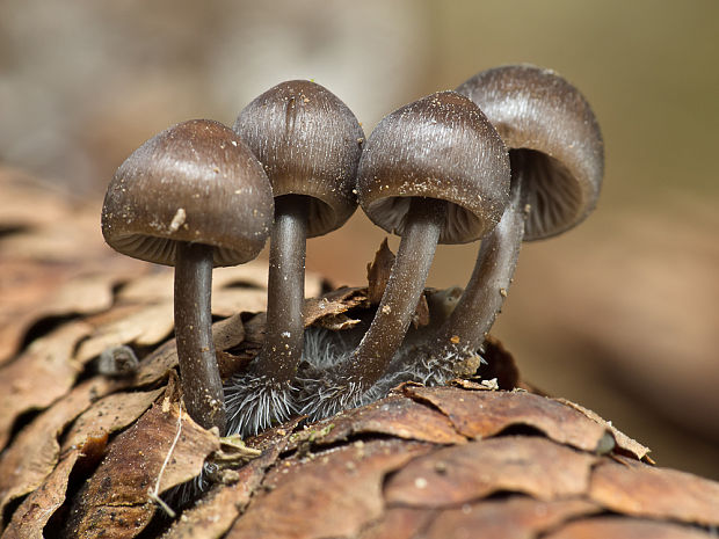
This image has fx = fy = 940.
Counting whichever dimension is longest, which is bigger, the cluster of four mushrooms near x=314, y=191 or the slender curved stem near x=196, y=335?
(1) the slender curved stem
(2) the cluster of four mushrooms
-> 2
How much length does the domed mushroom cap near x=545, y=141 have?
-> 0.5 inches
